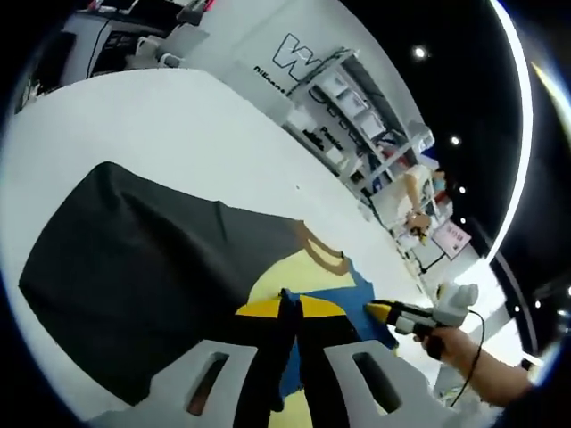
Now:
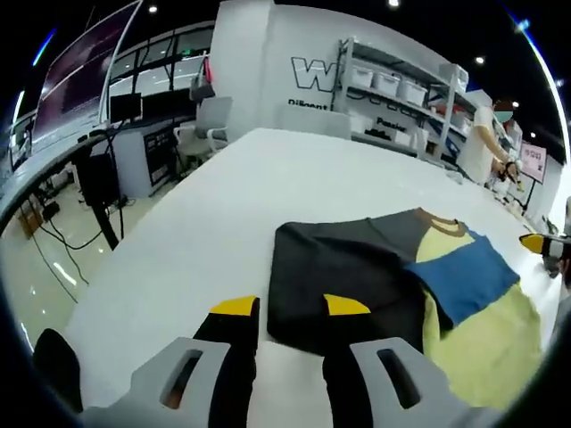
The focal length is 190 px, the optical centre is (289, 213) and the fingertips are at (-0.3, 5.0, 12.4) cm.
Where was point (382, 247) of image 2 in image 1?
[200, 247]
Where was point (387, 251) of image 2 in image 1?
[198, 255]
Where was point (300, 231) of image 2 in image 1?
[112, 176]
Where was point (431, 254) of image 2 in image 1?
[281, 285]
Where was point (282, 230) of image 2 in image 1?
[98, 168]
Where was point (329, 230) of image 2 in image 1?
[153, 194]
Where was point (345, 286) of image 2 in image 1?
[114, 280]
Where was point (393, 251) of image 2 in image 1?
[211, 258]
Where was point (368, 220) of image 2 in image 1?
[219, 205]
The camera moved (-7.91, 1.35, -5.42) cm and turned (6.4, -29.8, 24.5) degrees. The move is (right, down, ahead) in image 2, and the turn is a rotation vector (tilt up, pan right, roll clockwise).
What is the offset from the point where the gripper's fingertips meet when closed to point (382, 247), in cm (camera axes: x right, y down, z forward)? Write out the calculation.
Same point in image 1: (200, 247)
Lens distortion: too large to triangulate
Depth by eye ≈ 18.8 cm
Right of the camera ≈ 10.1 cm
Down from the camera ≈ 3.7 cm
From the fingertips = (right, down, depth) - fingertips = (10.1, 3.7, 18.8) - (-0.3, 5.0, 12.4) = (10.4, -1.3, 6.4) cm
Between the fingers? no
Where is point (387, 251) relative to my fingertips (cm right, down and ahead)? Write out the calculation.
Same point in image 1: (198, 255)
Lens distortion: too large to triangulate
Depth by eye ≈ 18.2 cm
Right of the camera ≈ 10.5 cm
Down from the camera ≈ 4.1 cm
From the fingertips = (right, down, depth) - fingertips = (10.5, 4.1, 18.2) - (-0.3, 5.0, 12.4) = (10.8, -0.9, 5.8) cm
Between the fingers? no
